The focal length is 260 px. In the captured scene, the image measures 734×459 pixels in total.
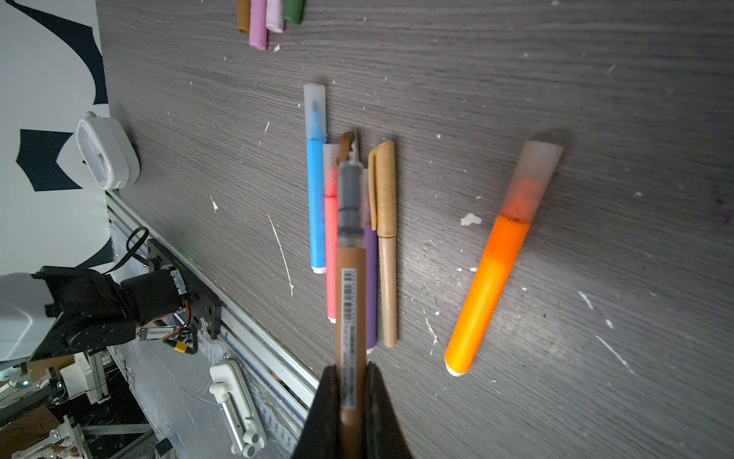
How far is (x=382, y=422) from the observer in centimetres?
6.7

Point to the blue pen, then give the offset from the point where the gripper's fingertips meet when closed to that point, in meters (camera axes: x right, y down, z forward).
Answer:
(317, 199), offset (-0.026, -0.073, 0.101)

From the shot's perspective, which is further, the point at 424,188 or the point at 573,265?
the point at 424,188

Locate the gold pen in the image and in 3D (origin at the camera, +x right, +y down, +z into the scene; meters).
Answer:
[386, 239], at (0.023, 0.005, 0.172)

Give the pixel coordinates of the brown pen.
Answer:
(350,279)

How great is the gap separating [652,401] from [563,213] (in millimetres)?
92

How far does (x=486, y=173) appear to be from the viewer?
14.2cm

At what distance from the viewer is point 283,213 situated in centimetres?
24.1

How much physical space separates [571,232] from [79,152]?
720 millimetres

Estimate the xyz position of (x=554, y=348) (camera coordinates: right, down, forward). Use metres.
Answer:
(0.110, 0.059, 0.139)

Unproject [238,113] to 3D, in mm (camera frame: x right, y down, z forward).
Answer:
(-109, -107, 249)

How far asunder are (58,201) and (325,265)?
1.962ft

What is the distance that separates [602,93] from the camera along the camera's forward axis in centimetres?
11.1

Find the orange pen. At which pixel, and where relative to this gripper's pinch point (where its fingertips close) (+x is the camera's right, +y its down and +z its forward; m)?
(492, 279), offset (0.076, -0.027, 0.043)

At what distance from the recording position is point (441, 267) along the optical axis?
166 mm

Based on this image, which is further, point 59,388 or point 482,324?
point 59,388

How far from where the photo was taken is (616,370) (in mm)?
126

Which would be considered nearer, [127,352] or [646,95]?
[646,95]

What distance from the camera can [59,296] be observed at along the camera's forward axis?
0.865 feet

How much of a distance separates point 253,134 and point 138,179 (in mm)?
314

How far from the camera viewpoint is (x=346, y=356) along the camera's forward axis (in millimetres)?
83
